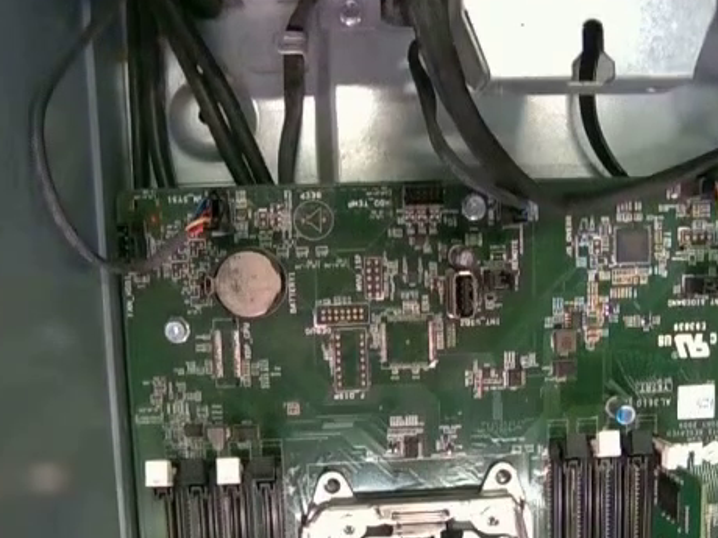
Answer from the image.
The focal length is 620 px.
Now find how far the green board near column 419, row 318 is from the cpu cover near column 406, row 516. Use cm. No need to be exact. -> 6 centimetres.
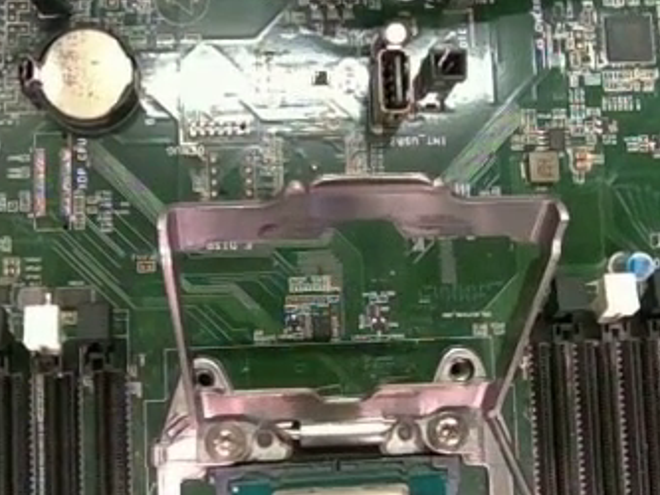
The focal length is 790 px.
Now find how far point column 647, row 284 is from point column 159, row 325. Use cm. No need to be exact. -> 10 centimetres.
